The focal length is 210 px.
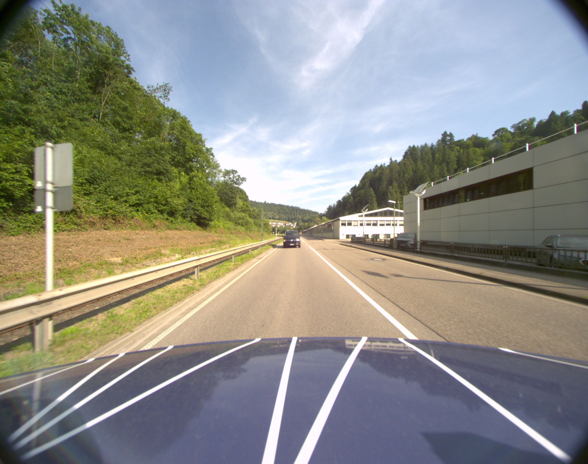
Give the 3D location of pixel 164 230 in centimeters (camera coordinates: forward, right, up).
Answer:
(2172, -1379, 35)

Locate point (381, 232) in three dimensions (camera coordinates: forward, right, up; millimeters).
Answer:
(42007, 17617, 289)

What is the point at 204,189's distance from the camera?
2961cm

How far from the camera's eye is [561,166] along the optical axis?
39.4ft

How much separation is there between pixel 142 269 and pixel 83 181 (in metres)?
9.58

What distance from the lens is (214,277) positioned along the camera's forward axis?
25.3 ft

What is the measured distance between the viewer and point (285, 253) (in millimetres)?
17561

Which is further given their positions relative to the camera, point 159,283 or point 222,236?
point 222,236

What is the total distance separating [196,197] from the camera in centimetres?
2791

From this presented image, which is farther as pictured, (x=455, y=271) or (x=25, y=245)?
(x=25, y=245)

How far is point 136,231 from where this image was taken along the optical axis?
18336 millimetres

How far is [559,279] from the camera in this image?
5.93 metres

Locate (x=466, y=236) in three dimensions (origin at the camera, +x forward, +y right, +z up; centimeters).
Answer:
(1882, 1559, -24)

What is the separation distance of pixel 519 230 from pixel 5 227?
98.1 ft

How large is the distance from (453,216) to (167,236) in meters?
28.1

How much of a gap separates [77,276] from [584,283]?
18139 millimetres

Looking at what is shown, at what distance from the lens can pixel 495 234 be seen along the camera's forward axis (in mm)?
15978

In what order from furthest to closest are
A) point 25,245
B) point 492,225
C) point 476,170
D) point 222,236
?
point 222,236, point 476,170, point 492,225, point 25,245

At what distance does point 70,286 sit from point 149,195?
1419 cm

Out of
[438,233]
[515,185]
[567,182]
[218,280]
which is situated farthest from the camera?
[438,233]

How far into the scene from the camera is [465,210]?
18.8 m

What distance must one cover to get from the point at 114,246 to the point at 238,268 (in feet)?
33.3

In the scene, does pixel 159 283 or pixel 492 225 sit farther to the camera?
pixel 492 225
